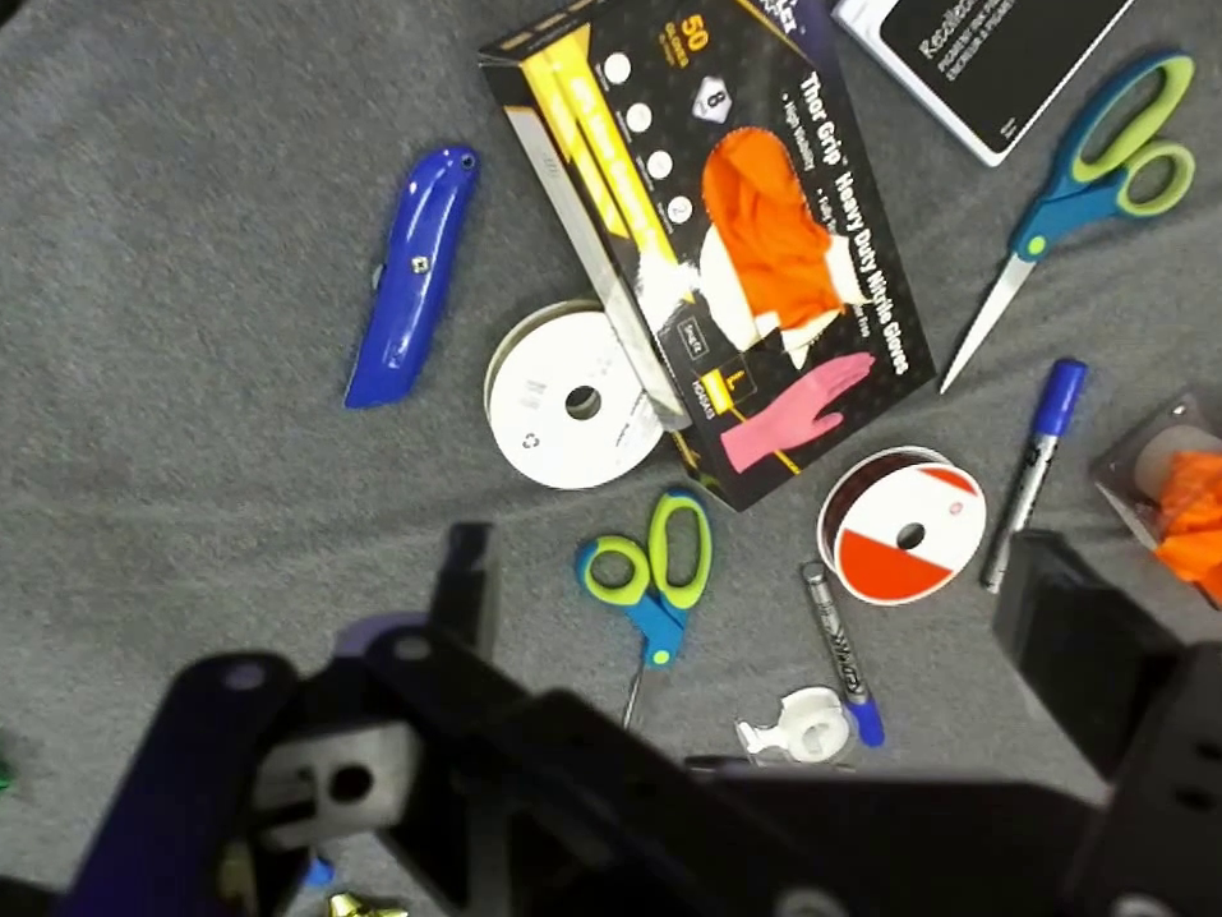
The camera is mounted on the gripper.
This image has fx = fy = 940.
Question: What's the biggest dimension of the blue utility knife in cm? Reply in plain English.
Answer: Tip to tip, the blue utility knife measures about 13.3 centimeters.

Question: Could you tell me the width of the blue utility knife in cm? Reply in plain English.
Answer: Side to side, the width of the blue utility knife is about 3.3 centimeters.

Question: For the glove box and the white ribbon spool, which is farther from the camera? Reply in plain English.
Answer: Looking at the glove box and the white ribbon spool, the one further back is the white ribbon spool.

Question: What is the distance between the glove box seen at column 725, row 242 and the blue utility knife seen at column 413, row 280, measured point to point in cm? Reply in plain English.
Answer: The distance of the glove box from the blue utility knife is about 15.2 centimeters.

